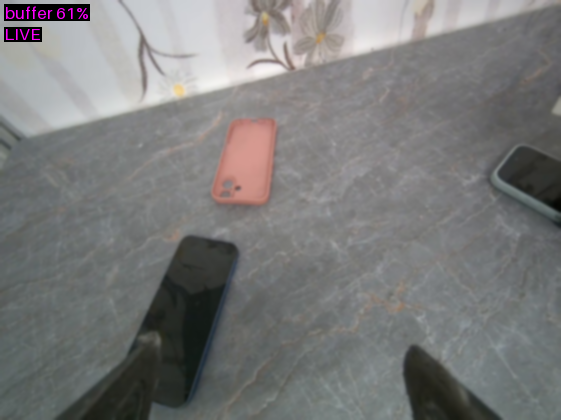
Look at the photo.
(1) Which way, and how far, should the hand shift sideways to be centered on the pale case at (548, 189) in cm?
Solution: 30.5 to the right
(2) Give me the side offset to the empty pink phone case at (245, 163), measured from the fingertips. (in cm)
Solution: 4.6 to the left
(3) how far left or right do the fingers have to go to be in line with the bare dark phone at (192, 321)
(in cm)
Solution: 8.5 to the left
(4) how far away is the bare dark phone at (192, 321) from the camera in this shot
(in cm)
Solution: 24.0
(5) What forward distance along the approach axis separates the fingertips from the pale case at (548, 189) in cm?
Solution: 19.4
